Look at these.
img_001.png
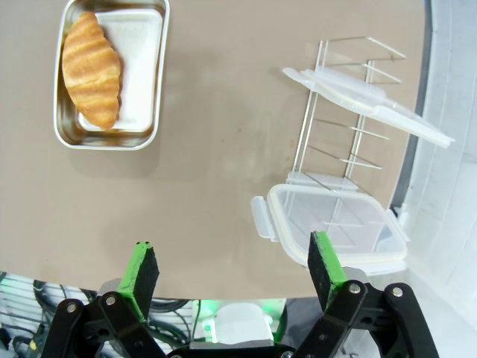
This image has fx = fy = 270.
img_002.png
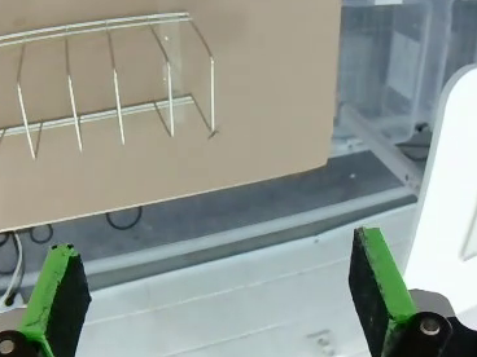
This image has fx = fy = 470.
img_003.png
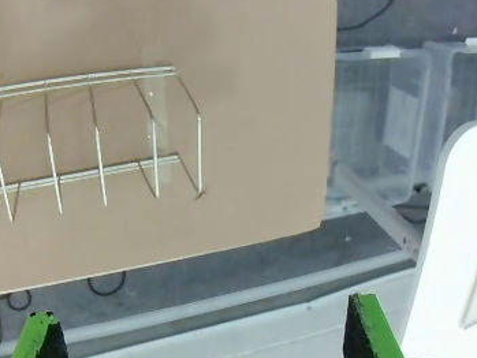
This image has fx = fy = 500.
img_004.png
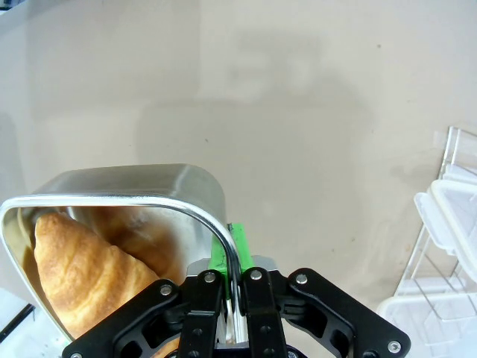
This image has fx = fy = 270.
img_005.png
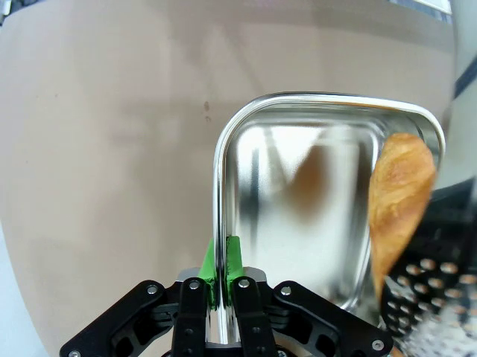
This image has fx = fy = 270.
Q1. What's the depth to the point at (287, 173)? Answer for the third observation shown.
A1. 51.5 cm.

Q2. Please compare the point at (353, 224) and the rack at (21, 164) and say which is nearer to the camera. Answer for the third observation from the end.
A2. The rack at (21, 164).

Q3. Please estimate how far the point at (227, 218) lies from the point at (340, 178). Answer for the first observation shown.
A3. 18.7 cm.

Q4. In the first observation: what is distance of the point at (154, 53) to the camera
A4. 30.2 cm.

